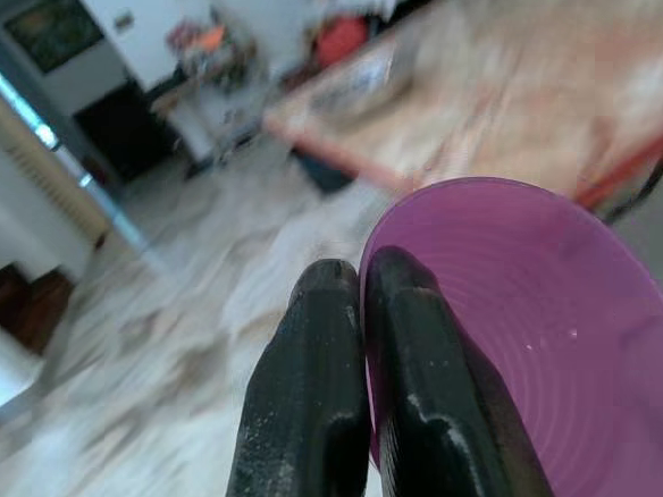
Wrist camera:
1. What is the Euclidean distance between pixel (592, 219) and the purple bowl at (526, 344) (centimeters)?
Roughly 3.8 centimeters
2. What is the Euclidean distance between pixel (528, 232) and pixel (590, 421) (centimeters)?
Roughly 4.8 centimeters
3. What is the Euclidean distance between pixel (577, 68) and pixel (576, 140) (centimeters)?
Roughly 14.4 centimeters
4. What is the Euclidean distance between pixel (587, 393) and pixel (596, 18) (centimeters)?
Roughly 56.7 centimeters
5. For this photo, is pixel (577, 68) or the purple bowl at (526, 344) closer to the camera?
The purple bowl at (526, 344)
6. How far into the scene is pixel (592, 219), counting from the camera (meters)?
Roughly 0.112 meters
